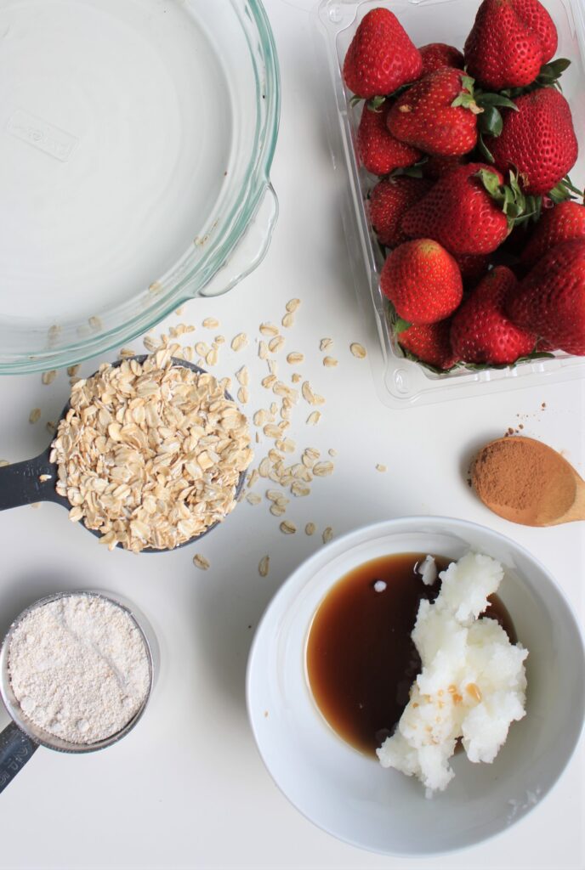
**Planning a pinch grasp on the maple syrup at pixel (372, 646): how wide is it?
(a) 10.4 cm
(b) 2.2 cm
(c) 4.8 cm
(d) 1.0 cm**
a

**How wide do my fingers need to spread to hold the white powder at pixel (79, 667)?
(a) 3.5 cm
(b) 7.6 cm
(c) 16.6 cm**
b

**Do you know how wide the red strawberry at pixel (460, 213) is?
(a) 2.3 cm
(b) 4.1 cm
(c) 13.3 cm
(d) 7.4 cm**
b

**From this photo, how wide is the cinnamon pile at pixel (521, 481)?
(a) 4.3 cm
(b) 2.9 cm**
a

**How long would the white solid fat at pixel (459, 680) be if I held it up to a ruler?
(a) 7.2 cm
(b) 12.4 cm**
b

